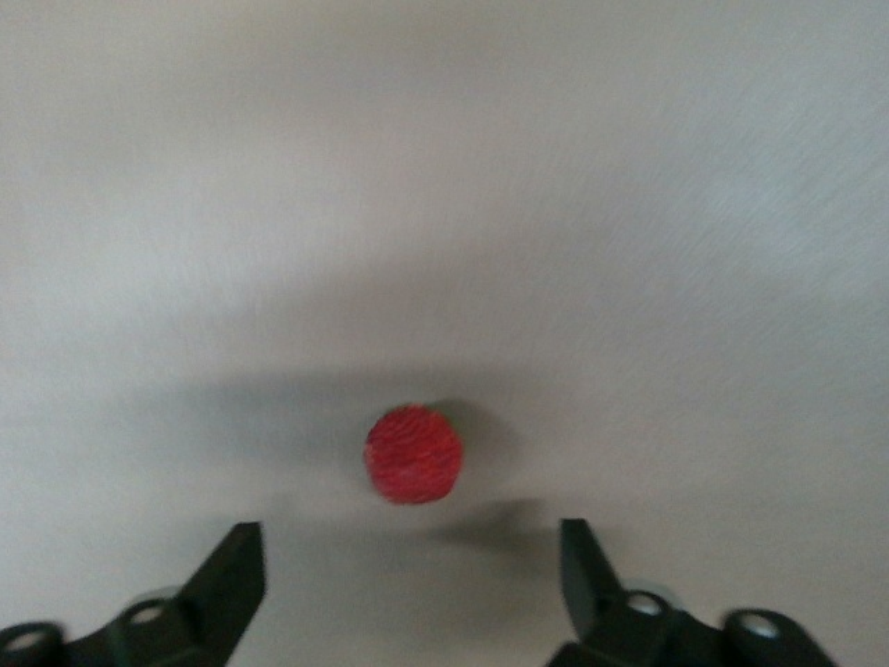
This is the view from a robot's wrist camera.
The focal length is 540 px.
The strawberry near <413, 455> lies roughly 0.024 metres from the fingertips.
